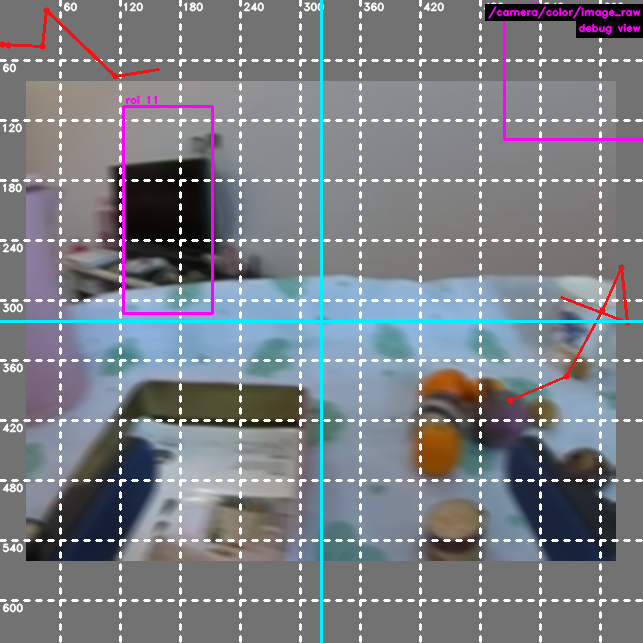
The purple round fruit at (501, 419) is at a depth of 12.1 inches.
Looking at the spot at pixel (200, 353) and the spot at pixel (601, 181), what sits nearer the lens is the spot at pixel (200, 353).
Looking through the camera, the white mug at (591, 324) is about 16.1 inches away.
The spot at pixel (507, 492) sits 10.9 inches from the camera.
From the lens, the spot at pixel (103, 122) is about 86.7 inches away.
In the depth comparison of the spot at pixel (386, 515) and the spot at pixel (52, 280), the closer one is the spot at pixel (386, 515).
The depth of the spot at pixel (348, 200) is 62.0 inches.
